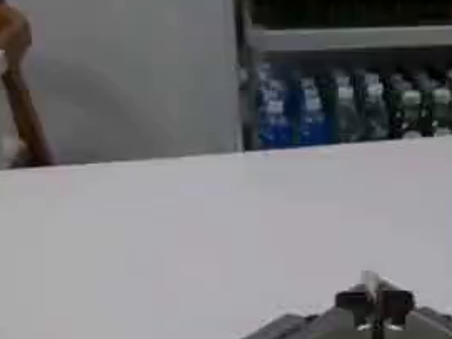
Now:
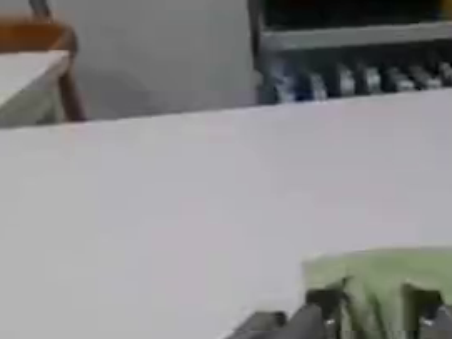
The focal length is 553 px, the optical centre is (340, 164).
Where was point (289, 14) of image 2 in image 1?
[281, 9]
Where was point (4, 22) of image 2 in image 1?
out of view
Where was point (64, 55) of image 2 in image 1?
out of view
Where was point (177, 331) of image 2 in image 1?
out of view
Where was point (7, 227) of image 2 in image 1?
out of view
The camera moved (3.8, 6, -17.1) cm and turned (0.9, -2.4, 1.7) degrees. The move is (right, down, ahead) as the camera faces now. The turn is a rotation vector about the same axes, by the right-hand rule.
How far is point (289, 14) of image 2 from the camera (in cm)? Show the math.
Match in image 1: (281, 9)
Lens distortion: small
Corrected for the turn = (281, 9) rotated by (-0.9, 2.4, -1.7) degrees = (300, 20)
Shift in x = 300 − 289 = 11 px
Pixels from centre = 300 − 340 = -40 px
Depth = (focal length × move right − pixels from centre × move ahead) ÷ shift = (553 × 3.8 − (-40) × (-17.1)) ÷ 11 = (2101.4 − 684) ÷ 11 = 1417.4 ÷ 11 = 128.9 cm
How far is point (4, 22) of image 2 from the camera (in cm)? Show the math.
Match in image 1: out of view, so can't triangulate
Estimated depth ≈ 143.5 cm
